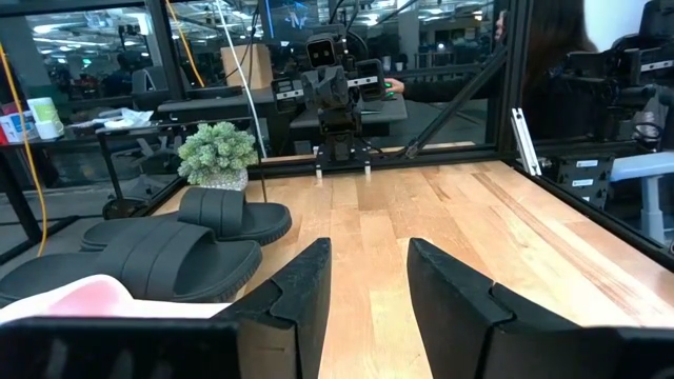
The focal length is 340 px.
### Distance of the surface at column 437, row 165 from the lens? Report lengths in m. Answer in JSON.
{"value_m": 0.76}

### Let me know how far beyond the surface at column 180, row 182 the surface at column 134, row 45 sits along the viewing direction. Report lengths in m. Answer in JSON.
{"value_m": 2.06}

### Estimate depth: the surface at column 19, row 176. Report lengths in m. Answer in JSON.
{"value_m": 2.70}

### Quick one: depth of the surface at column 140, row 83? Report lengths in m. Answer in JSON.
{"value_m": 2.62}

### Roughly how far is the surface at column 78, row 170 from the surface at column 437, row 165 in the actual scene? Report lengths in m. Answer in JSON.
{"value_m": 3.89}

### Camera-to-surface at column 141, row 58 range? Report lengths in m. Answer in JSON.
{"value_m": 2.85}

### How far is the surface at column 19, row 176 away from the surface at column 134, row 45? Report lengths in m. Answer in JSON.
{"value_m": 1.39}

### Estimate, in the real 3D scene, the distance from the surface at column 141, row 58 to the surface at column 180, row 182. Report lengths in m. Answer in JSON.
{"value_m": 2.70}

